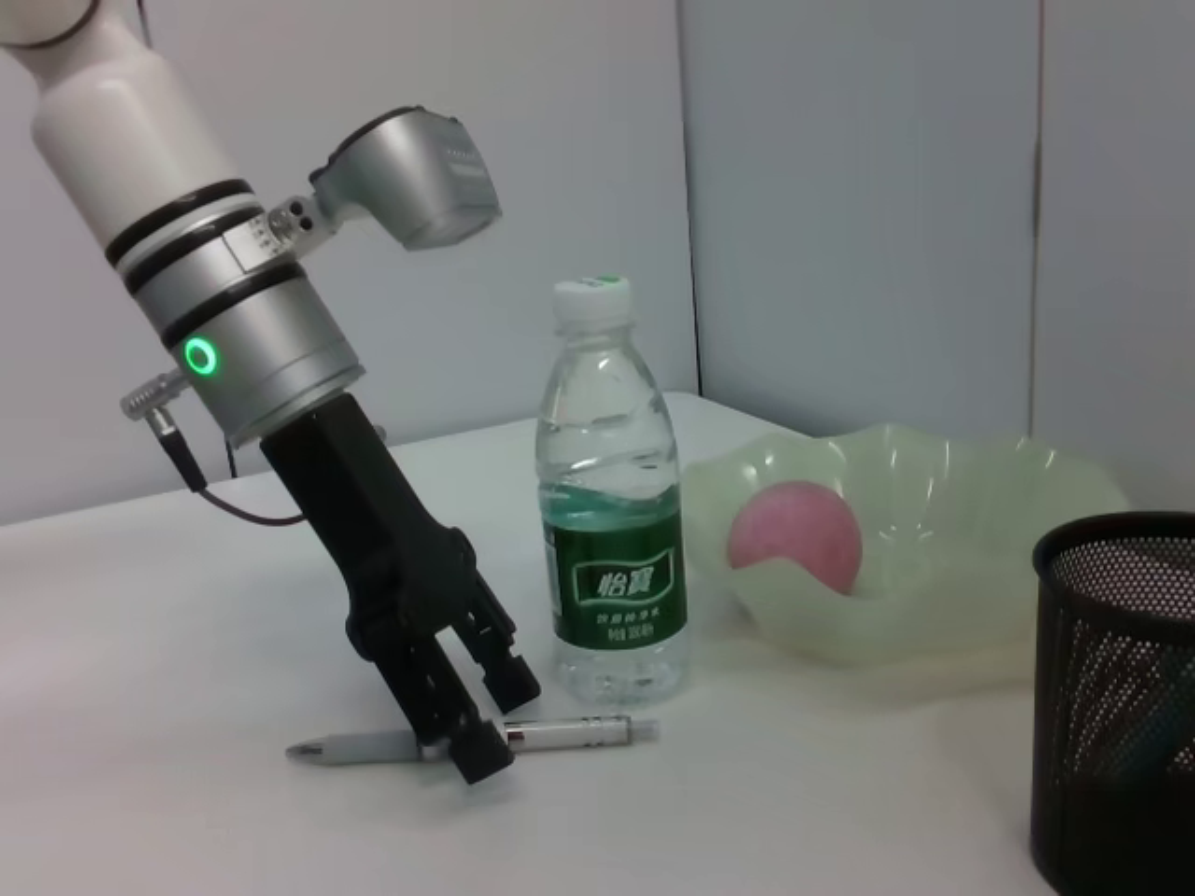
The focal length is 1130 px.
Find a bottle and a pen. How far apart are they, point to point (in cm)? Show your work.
Bottle: pixel (611, 514), depth ≈ 45.6 cm
Pen: pixel (581, 734), depth ≈ 45.4 cm
Gap across the image ≈ 8.9 cm
Depth gap = 45.6 − 45.4 = 0.2 cm
Total distance = √(gap across the image² + depth gap²) = √(8.9² + 0.2²) = 8.9 cm
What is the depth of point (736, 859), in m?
0.38
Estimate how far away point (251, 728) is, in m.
0.49
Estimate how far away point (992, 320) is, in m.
0.67
